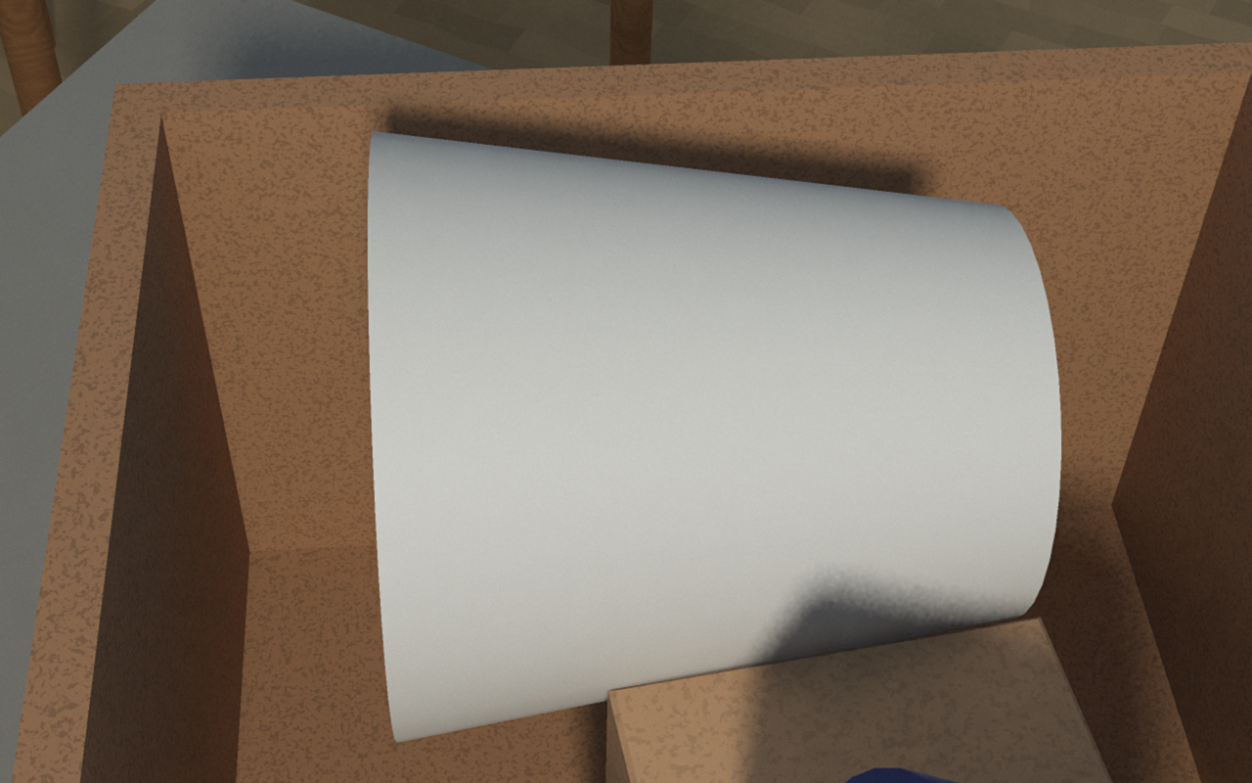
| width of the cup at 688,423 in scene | 9.2 cm |
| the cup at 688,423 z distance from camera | 24.9 cm |
